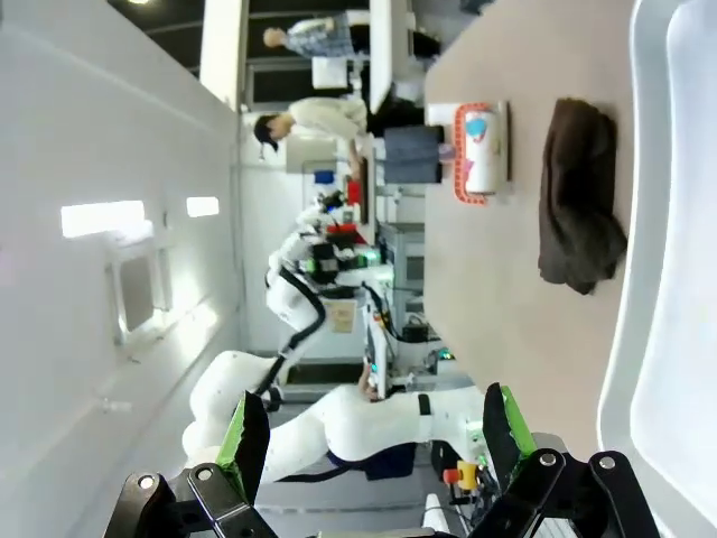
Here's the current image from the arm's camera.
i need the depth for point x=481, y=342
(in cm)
64.0 cm.
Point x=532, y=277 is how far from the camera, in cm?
46.5 cm.
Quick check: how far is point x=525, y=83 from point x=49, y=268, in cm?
235.5 cm.
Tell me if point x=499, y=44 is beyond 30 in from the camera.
No.
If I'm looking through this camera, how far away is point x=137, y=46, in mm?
2547 mm.
